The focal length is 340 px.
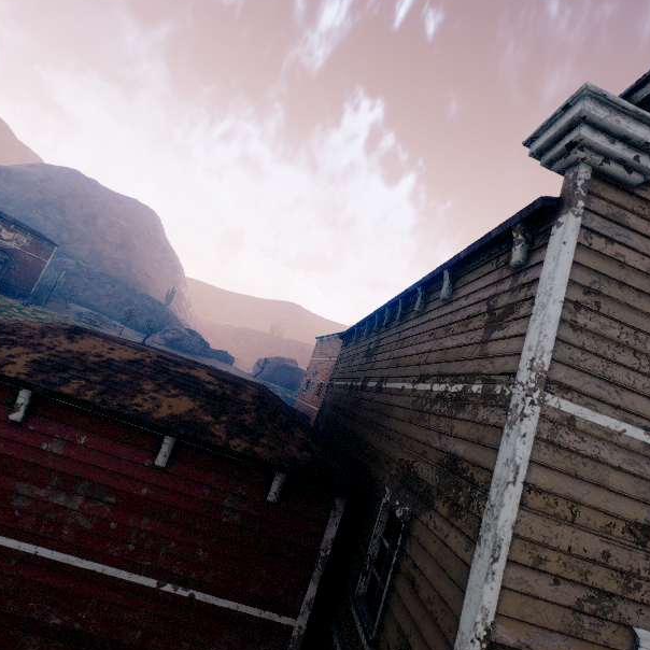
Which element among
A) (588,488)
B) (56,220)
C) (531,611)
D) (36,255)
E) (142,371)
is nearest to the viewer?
(531,611)

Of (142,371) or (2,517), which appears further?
(142,371)

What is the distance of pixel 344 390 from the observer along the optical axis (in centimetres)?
1120

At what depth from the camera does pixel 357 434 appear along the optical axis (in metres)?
7.94

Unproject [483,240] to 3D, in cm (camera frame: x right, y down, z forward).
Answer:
(221, -117, 476)

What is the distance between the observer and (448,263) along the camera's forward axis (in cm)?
573

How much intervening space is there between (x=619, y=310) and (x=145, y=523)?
22.0 feet

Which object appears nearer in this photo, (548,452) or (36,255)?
(548,452)

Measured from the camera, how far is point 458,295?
543 centimetres

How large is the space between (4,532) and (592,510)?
23.9 feet

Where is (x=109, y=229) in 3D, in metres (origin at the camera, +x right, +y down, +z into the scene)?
(-43.58, -19.20, 71.06)

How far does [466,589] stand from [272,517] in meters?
3.23

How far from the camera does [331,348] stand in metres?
28.3

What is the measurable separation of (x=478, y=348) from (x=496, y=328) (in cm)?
36

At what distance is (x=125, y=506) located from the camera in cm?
514

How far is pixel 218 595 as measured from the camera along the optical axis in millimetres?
5120

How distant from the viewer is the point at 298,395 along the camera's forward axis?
32071 mm

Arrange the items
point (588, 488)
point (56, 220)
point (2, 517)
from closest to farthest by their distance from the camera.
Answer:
point (588, 488) < point (2, 517) < point (56, 220)

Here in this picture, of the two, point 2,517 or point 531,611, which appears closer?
point 531,611

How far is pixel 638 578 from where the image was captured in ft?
10.1

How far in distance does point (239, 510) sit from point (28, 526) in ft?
9.50

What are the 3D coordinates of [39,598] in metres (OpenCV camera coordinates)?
(-3.95, 3.80, 4.82)

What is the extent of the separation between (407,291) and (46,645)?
26.5 ft
